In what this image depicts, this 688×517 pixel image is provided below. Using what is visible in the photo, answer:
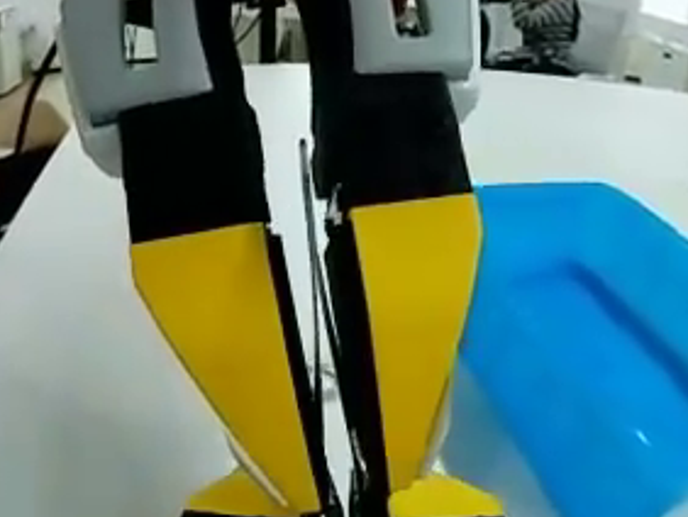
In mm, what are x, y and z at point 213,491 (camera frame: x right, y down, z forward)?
(-24, 43, 86)

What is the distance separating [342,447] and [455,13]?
0.14m

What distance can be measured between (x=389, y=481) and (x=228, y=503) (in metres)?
0.03

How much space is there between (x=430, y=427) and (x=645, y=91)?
1.01 meters

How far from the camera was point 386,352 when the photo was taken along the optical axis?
2.95 inches

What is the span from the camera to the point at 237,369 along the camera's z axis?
7.1 centimetres

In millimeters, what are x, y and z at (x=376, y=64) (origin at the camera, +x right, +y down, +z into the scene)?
(5, -32, 81)

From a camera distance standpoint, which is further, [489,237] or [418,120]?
[489,237]

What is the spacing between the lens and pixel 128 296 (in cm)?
23.2

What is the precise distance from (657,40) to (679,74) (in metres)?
0.38

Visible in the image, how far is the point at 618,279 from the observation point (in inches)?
9.67

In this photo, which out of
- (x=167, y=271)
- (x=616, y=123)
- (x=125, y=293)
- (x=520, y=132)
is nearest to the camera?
(x=167, y=271)

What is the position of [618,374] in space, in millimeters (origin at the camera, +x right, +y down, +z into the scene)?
(120, 52, 201)

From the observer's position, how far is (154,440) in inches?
6.46

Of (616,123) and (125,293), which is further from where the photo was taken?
(616,123)

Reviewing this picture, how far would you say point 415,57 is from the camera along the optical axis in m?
0.08

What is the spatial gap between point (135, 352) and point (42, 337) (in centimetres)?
4.7

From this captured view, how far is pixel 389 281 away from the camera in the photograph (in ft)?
0.25

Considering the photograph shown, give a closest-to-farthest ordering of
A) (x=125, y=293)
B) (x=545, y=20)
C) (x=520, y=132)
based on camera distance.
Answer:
(x=125, y=293) < (x=520, y=132) < (x=545, y=20)

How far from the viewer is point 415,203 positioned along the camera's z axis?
0.08m

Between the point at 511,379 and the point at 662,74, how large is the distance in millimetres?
3282

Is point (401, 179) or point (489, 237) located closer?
point (401, 179)

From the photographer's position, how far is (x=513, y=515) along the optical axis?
0.481ft
